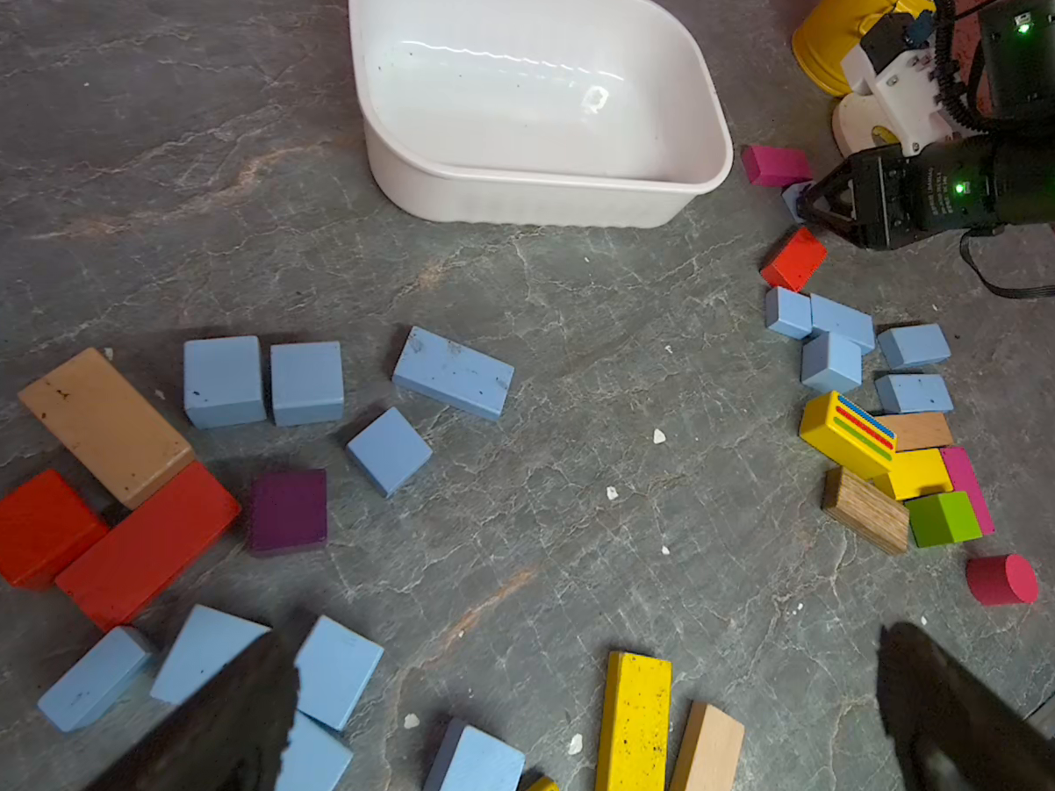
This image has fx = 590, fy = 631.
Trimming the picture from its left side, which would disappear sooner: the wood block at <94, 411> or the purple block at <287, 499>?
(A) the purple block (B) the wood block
(B)
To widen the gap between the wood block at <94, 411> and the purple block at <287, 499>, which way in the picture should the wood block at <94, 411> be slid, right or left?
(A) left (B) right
(A)
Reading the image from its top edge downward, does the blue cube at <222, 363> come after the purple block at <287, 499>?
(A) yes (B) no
(B)
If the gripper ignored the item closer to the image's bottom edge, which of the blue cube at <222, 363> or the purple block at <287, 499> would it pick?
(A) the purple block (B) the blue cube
(B)
